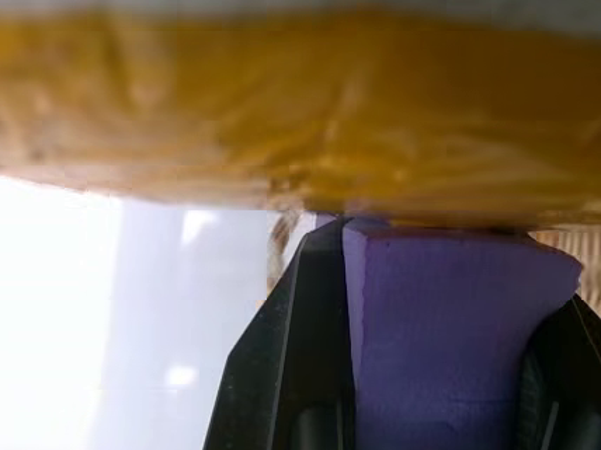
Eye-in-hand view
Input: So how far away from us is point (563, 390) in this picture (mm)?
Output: around 61 millimeters
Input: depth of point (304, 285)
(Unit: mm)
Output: around 74 millimeters
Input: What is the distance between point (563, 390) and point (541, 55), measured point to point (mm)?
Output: around 39 millimeters
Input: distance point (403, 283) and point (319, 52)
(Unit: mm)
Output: around 29 millimeters
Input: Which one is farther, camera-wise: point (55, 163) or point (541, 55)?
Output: point (55, 163)
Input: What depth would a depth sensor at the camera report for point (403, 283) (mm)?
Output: around 63 millimeters
